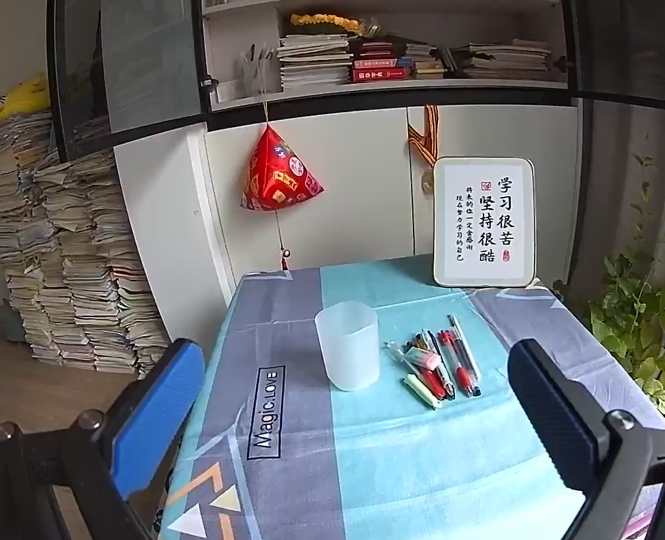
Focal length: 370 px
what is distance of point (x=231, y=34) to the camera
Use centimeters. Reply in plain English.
Roughly 80.9 centimetres.
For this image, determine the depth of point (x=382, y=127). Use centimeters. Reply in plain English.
The depth is 84.4 centimetres.
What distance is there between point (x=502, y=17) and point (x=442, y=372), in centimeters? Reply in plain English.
The distance is about 119.6 centimetres.
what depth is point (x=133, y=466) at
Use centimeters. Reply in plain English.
Approximately 6.9 centimetres.
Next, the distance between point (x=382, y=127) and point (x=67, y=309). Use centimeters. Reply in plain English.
Best guess: 133.2 centimetres.
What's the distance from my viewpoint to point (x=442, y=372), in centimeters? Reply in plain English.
Approximately 43.8 centimetres.
